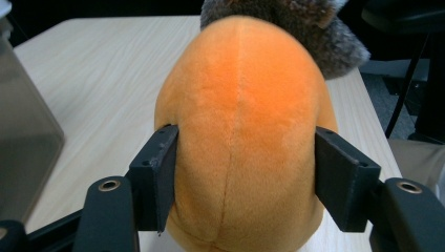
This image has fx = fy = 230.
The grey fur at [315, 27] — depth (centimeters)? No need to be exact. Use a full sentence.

Along the camera's viewing axis, the grey fur at [315, 27] is 15 centimeters out.

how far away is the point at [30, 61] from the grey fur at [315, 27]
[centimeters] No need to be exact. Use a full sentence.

In the real scene, the grey fur at [315, 27] and the point at [30, 61] are separated by 46 centimeters, point to point.

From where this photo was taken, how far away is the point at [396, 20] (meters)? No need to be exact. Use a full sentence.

The camera is separated from the point at [396, 20] by 0.27 meters.

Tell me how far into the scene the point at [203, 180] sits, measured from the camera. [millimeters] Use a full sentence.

Measured from the camera, the point at [203, 180] is 78 millimeters away.

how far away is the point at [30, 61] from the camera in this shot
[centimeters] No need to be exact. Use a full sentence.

The point at [30, 61] lies at roughly 39 centimeters from the camera.

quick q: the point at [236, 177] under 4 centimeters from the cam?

no

